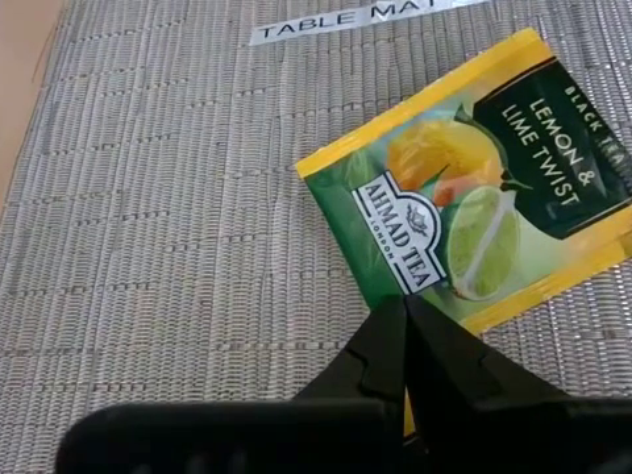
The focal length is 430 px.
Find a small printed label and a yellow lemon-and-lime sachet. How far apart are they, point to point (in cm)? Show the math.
Small printed label: pixel (400, 212), depth ≈ 12.0 cm
Yellow lemon-and-lime sachet: pixel (487, 198), depth ≈ 11.4 cm
Gap across the image ≈ 2.3 cm
Depth gap = 12.0 − 11.4 = 0.6 cm
Total distance = √(gap across the image² + depth gap²) = √(2.3² + 0.6²) = 2.4 cm
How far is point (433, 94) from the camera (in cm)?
12.8
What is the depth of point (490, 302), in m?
0.111
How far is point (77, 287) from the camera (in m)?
0.168
